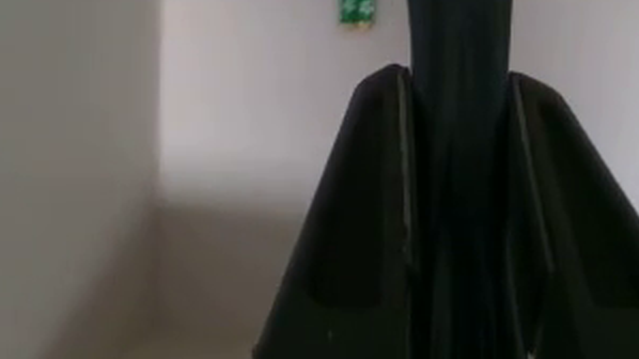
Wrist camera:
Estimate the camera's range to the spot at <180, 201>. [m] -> 0.32 metres
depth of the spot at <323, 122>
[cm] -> 30 centimetres
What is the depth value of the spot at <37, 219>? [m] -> 0.24 metres
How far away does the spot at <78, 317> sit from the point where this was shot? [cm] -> 27 centimetres
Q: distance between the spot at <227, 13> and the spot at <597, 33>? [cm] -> 15 centimetres
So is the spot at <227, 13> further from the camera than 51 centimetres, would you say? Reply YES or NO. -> NO
